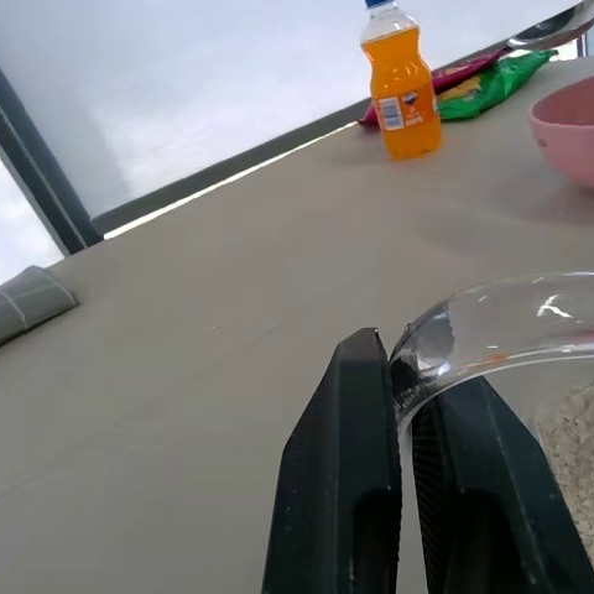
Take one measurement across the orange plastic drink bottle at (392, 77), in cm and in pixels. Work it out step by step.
Actual size ≈ 5.6 cm
Edges: (371, 82), (430, 70)
Size in the image = sqrt((430 - 371)^2 + (82 - 70)^2) = 60 px
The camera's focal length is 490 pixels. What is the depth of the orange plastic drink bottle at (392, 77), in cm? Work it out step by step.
Depth = focal length * actual size / size in the image = 490 * 5.6 / 60 = 45.7 cm
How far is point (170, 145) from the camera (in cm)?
73.4
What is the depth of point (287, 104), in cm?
80.0
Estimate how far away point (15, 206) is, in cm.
67.9
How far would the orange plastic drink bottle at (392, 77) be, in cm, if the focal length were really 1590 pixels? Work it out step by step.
Depth = focal length * actual size / size in the image = 1590 * 5.6 / 60 = 148.4 cm
